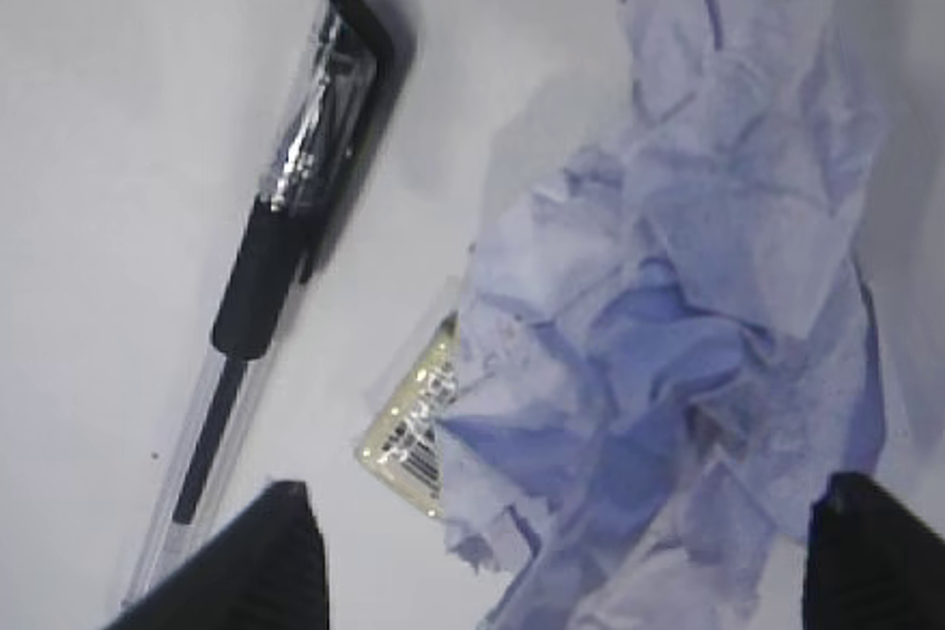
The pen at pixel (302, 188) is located 3.2 inches from the end effector's fingertips.
